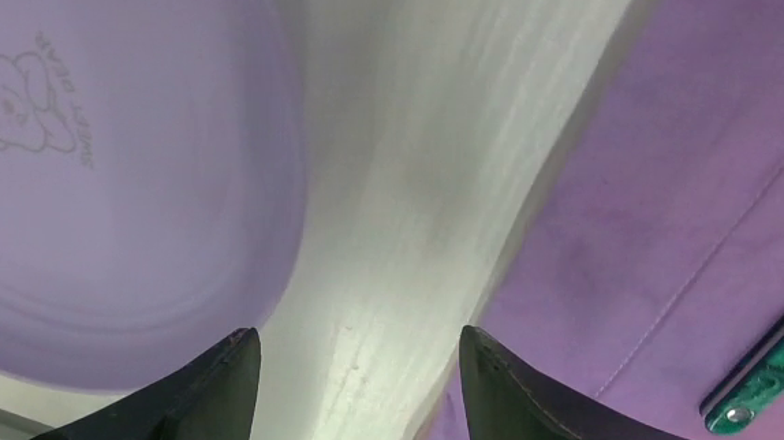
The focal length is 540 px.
[request] How much space is there between your fingertips and the pale purple plate at [108, 166]?
a: 6.1 centimeters
b: 9.9 centimeters
[reply] b
